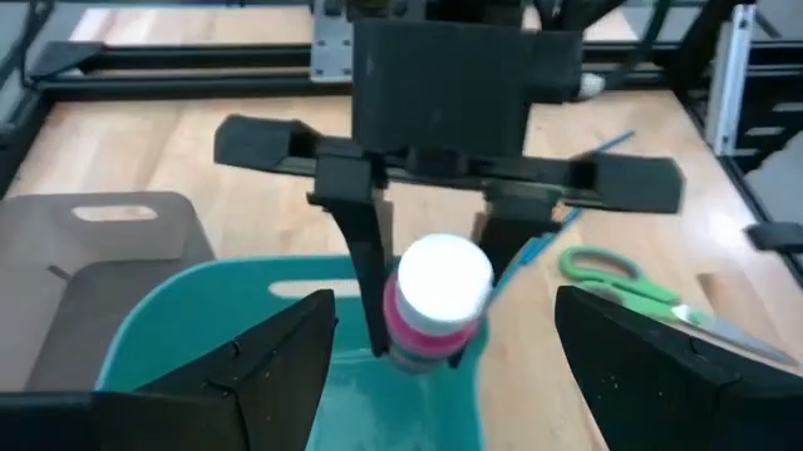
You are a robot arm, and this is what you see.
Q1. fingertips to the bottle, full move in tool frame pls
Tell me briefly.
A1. Approximately 0.2 cm left, 0.4 cm down and 0.6 cm forward.

